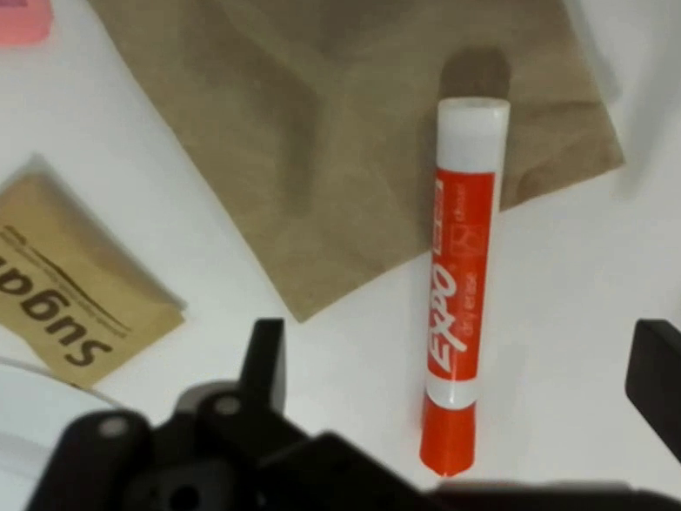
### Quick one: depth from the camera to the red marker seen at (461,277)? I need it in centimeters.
18.0 cm

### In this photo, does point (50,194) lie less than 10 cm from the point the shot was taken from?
no

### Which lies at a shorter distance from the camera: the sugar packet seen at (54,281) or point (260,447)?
point (260,447)

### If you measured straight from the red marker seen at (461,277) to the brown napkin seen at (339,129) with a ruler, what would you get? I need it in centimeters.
5.3 cm

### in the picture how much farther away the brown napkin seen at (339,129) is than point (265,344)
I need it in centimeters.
3.5 cm

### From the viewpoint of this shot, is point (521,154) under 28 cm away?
yes

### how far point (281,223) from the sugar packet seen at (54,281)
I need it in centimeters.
6.9 cm

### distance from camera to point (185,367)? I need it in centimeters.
20.3 cm

